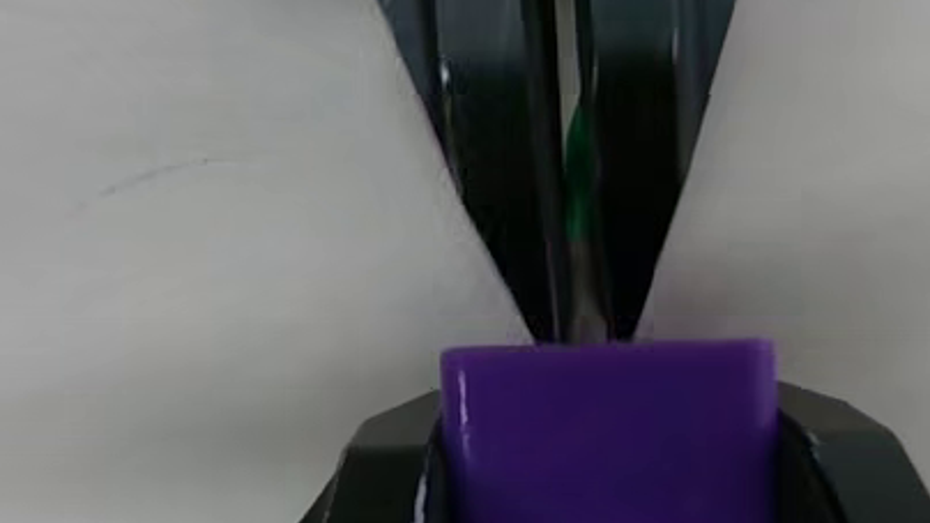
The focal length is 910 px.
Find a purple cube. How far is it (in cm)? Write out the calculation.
Pixel: (611, 466)
Edges: (455, 517), (773, 507)
Size in the image = √((773 - 455)² + (517 - 507)²) = 318 px
True size ≈ 2.7 cm
Depth = focal length × true size / size in the image = 910 × 2.7 / 318 = 7.7 cm
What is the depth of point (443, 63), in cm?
7.8
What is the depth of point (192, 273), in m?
0.102
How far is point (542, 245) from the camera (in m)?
0.084
